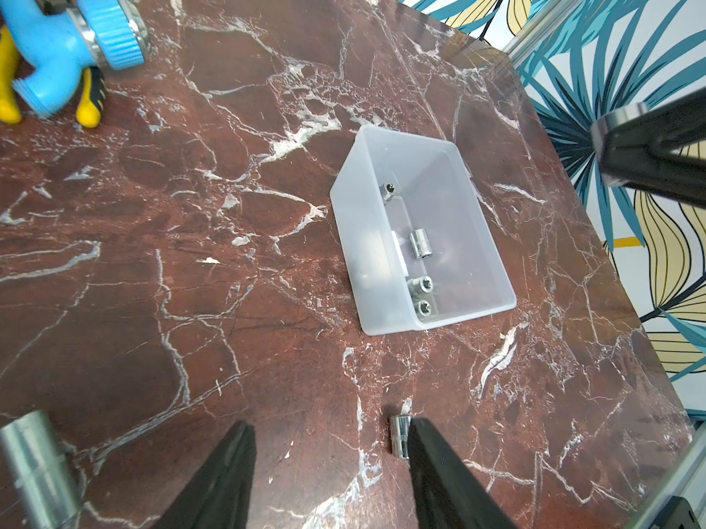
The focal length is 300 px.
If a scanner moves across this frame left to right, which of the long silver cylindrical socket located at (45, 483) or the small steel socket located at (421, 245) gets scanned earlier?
The long silver cylindrical socket

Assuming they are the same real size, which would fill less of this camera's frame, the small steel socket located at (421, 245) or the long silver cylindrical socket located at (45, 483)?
The small steel socket

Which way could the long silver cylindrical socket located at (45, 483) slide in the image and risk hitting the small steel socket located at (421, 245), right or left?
Right

